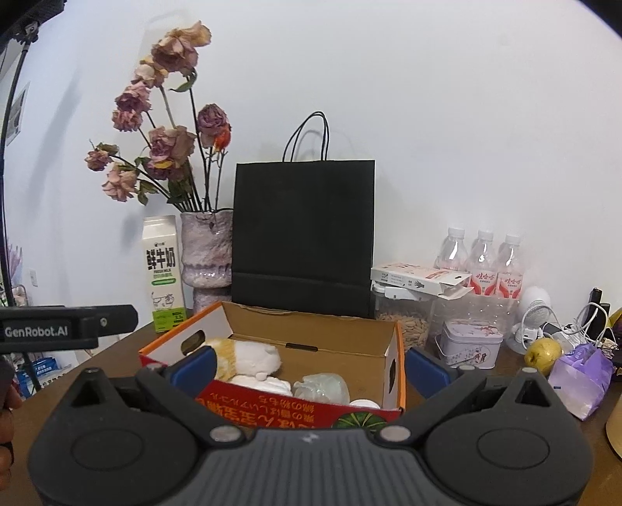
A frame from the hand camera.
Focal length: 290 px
**Question:** please estimate depth for the tin located at column 472, row 343
Give it in m.
**Answer:** 0.413

**Question:** Estimate the distance between the camera and the pear located at column 542, row 350. Give it in m.
**Answer:** 0.350

**Question:** Give the depth of pixel column 456, row 245 relative to the camera. Give it in m.
**Answer:** 0.484

**Question:** Guess how far pixel column 236, row 277 is from the lens. Give it in m.
**Answer:** 0.518

**Question:** So how far away from us is pixel column 420, row 160 in this picture? Give it in m.
**Answer:** 0.489

**Question:** Using depth, how far is the tin located at column 472, row 343 from the pear located at column 542, row 350? Give it in m.
**Answer:** 0.131

**Question:** What's the camera's distance to pixel column 502, row 74? Give it in m.
**Answer:** 0.383

**Question:** From the camera, how far is pixel column 457, row 329? Give it in m.
**Answer:** 0.437

